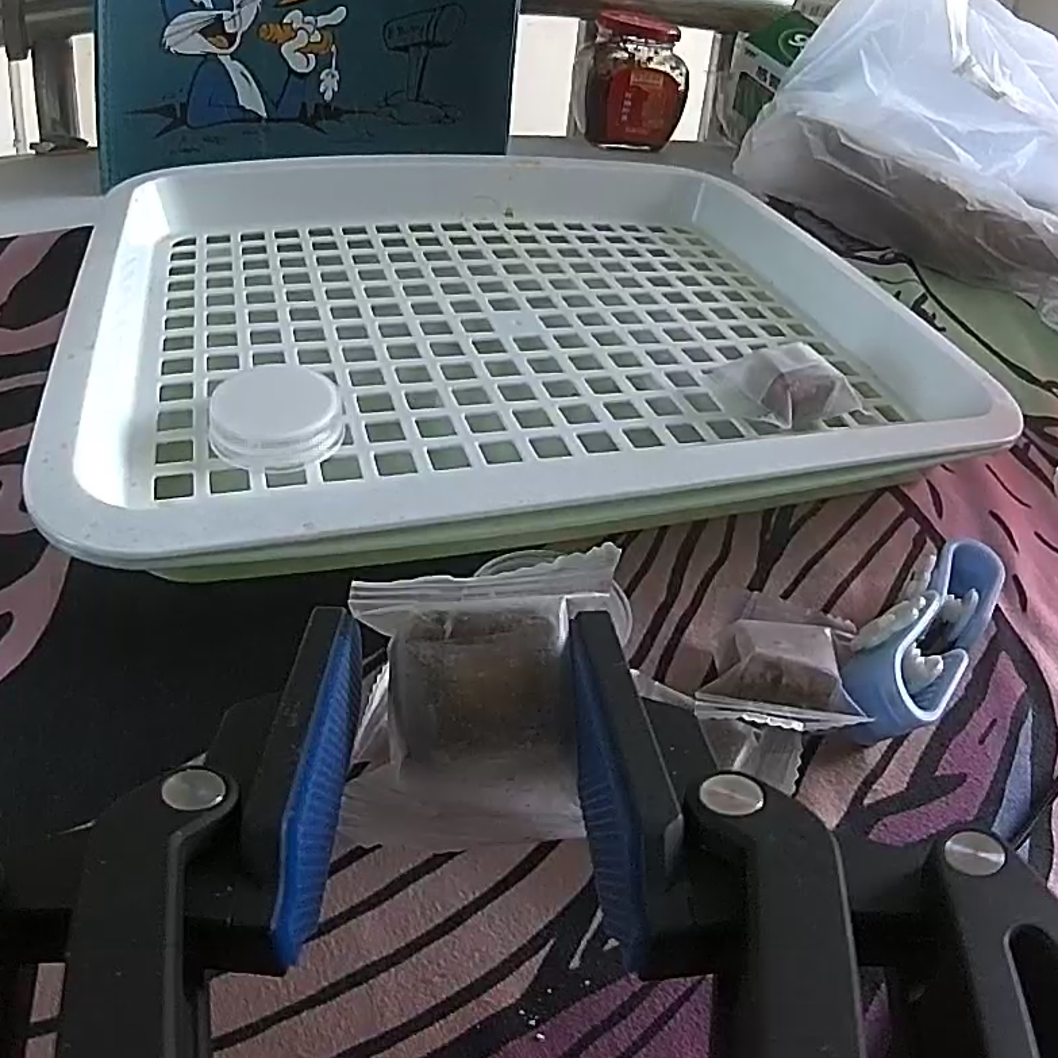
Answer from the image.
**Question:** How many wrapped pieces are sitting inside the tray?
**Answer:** Just one

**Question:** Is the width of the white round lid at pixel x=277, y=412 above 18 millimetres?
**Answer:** yep

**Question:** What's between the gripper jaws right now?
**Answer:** A brown item in a clear plastic wrapper is between the jaws.

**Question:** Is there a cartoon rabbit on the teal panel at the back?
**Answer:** Yes, there is

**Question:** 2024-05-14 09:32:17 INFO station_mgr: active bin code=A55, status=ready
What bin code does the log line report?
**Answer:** A55

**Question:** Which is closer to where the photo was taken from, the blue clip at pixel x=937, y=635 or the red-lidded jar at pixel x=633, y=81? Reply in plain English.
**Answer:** It looks like the blue clip is nearer.

